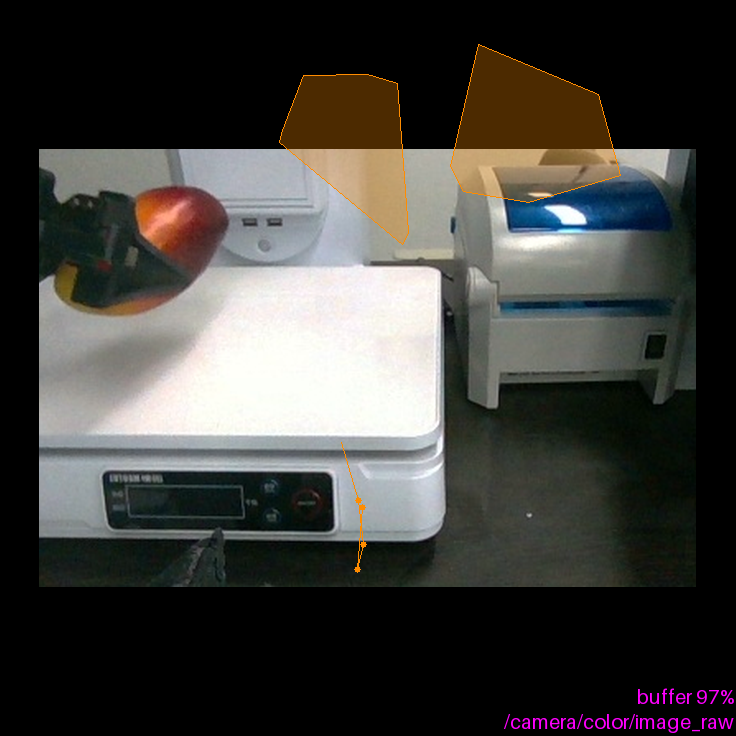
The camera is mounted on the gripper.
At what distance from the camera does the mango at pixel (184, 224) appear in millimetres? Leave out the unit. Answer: 392
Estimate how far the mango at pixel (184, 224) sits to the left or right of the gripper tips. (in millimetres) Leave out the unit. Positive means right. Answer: -159
